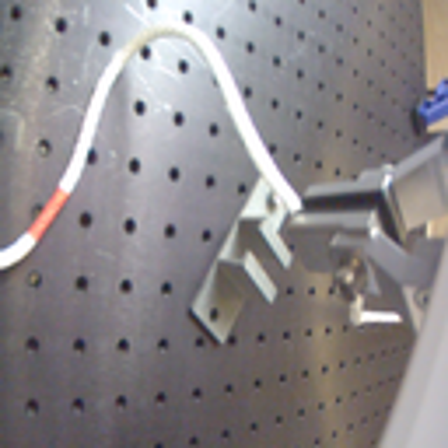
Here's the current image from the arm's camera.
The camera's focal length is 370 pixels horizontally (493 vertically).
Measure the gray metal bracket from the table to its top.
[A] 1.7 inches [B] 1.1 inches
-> [B]
